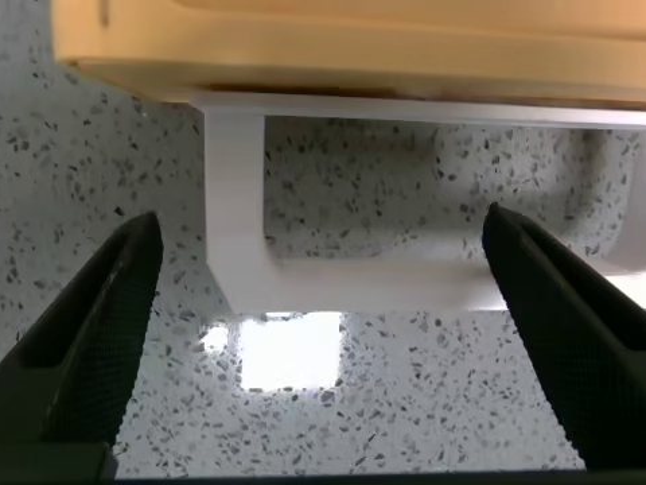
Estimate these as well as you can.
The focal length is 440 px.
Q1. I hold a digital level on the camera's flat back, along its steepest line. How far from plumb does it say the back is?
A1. 74 degrees.

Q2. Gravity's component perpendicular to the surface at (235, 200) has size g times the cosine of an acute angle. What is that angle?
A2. 4 degrees.

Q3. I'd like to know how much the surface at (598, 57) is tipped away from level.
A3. 7 degrees.

